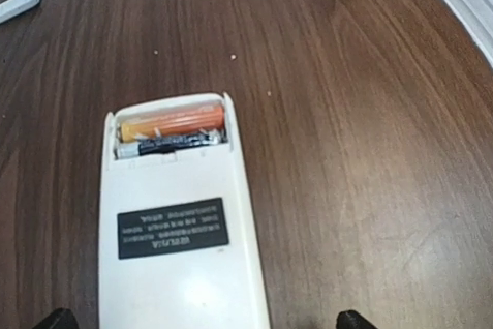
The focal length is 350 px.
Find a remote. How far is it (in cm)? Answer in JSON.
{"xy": [178, 277], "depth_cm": 10.3}
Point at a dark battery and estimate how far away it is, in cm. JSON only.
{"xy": [174, 143], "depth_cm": 13.3}
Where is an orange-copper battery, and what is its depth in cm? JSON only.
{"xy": [174, 120], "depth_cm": 13.9}
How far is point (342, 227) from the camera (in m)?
0.122
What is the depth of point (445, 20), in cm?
17.5
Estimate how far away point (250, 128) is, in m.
0.150
